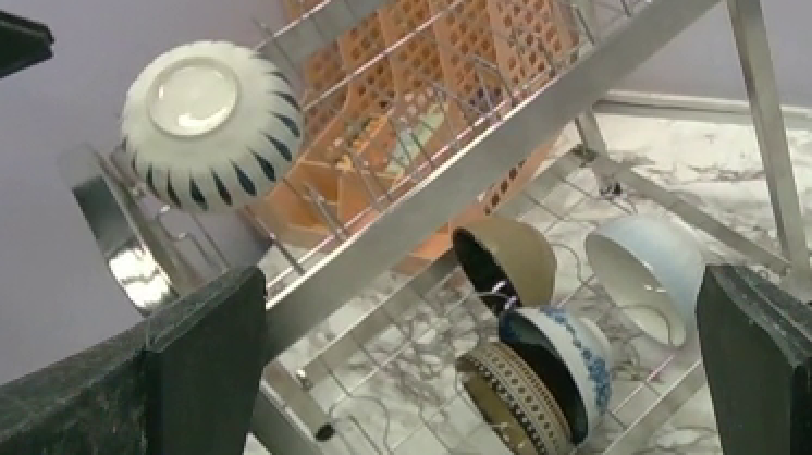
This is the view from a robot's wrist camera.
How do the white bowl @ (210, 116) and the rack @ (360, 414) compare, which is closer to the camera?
the white bowl

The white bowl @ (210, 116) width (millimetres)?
102 millimetres

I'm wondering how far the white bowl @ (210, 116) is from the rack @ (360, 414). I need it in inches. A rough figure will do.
17 inches

